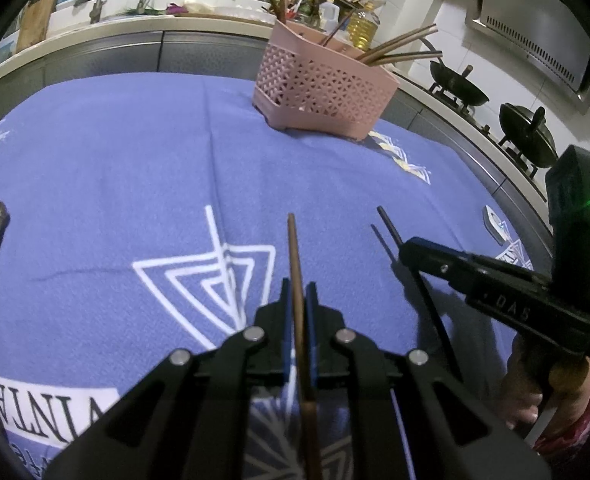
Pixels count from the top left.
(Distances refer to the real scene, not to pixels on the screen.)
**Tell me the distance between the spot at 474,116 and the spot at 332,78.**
46.9 inches

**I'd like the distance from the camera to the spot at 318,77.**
7.8 inches

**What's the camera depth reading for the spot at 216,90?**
10.4 inches

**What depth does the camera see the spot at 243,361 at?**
2.6 inches

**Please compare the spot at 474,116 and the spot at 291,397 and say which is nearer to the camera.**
the spot at 291,397

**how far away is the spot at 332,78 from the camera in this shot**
8.1 inches

